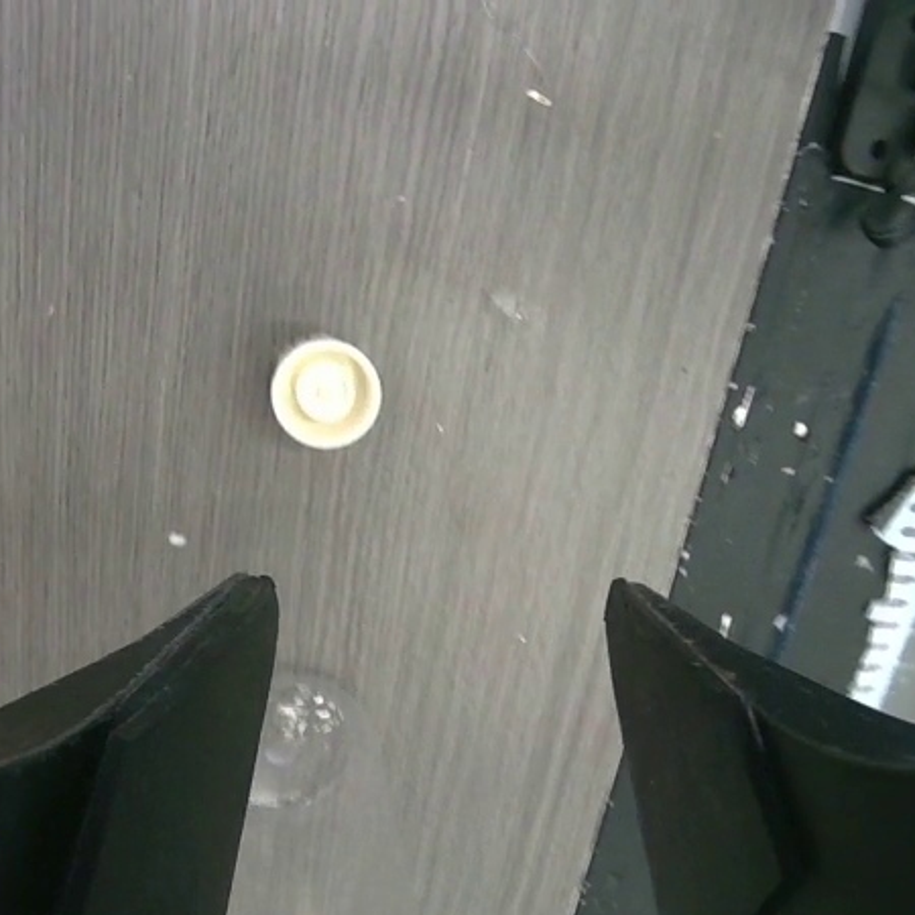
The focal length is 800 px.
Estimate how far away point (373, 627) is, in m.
0.30
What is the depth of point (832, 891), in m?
0.06
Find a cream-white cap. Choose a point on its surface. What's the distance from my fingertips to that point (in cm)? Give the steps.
Where the fingertips would meet: pixel (439, 590), depth ≈ 14.9 cm
Cream-white cap: pixel (326, 391), depth ≈ 23.9 cm
Forward = object depth - fingertip depth = 23.9 - 14.9 = 9.0 cm
Right of the fingertips ≈ -3.6 cm
Down from the fingertips ≈ -4.8 cm
Straight-line distance = sqrt(forward^2 + right^2 + down^2) = sqrt(9.0^2 + (-3.6)^2 + (-4.8)^2) = 10.8 cm
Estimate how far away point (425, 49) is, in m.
0.24
